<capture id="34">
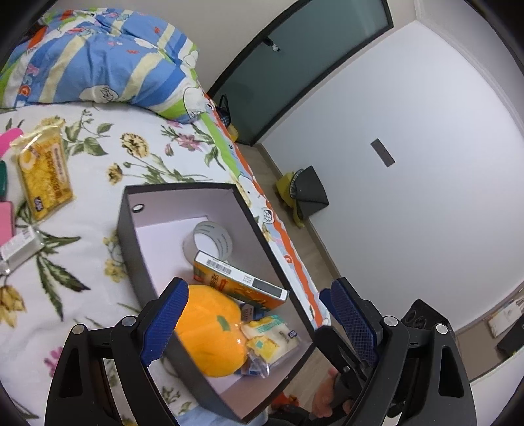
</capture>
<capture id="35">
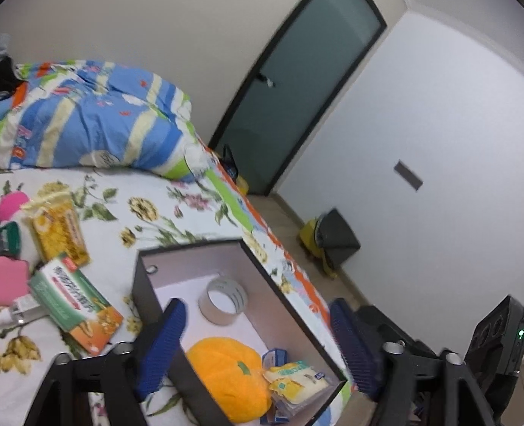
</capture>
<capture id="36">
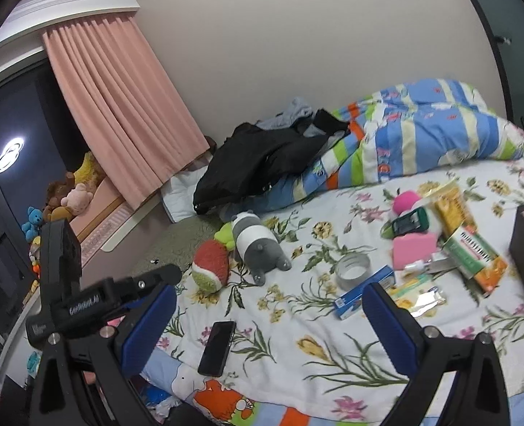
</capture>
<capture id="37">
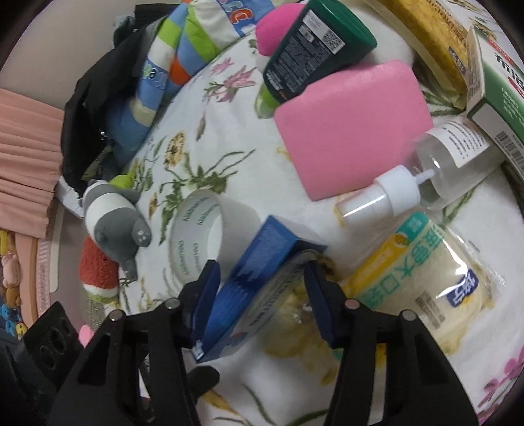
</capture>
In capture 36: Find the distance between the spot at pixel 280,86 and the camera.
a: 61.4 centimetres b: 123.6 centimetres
b
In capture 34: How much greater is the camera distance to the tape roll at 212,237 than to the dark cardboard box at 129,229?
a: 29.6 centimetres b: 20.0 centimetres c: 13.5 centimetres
b
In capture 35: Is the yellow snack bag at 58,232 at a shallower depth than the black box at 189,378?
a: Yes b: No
b
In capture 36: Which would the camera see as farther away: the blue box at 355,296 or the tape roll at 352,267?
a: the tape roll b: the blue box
a
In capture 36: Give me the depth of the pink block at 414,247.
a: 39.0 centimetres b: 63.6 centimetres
a
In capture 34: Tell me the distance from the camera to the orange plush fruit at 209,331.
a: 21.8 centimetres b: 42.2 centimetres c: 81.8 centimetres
a
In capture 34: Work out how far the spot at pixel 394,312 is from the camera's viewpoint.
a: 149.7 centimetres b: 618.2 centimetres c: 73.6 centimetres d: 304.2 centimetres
a
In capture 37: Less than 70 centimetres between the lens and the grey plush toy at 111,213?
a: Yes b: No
a
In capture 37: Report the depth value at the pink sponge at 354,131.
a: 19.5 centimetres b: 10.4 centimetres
b
